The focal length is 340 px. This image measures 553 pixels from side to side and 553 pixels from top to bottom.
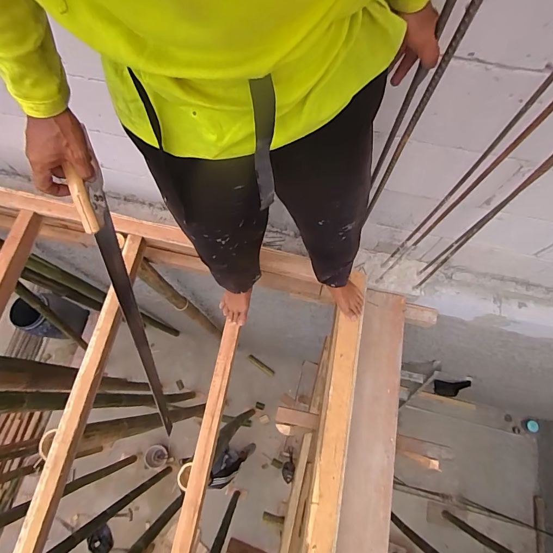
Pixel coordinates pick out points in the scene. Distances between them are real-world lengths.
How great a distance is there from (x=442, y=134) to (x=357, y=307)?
22.23 inches

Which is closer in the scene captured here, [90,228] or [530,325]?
[90,228]

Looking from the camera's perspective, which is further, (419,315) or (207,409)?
(419,315)

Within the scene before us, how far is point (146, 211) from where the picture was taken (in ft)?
4.782

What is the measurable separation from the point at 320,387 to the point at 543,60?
2.241 m

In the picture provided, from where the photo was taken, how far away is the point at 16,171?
151.1cm

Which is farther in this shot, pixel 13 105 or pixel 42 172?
pixel 13 105

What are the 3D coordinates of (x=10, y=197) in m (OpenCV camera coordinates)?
(-0.994, -0.294, 1.282)

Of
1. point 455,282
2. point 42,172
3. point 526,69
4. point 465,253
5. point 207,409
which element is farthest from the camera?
point 455,282

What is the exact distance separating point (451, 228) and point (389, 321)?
0.427 metres

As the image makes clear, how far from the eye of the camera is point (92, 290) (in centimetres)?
259.5

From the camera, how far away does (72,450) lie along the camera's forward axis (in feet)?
3.376

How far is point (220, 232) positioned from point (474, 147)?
625mm

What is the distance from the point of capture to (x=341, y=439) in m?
1.037

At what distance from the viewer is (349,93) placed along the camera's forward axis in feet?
1.287

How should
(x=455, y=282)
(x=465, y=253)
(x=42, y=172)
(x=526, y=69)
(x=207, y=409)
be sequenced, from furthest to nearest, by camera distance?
(x=455, y=282)
(x=465, y=253)
(x=207, y=409)
(x=526, y=69)
(x=42, y=172)

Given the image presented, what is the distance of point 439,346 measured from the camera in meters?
2.070

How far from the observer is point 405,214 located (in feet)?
3.643

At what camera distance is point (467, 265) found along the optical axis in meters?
1.309

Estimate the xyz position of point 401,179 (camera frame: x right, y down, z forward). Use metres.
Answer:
(0.356, -0.276, 0.973)

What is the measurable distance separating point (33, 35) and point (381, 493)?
55.44 inches

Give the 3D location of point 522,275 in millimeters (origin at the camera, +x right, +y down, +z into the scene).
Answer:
(927, -5, 1293)

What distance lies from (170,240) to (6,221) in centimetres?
95.9
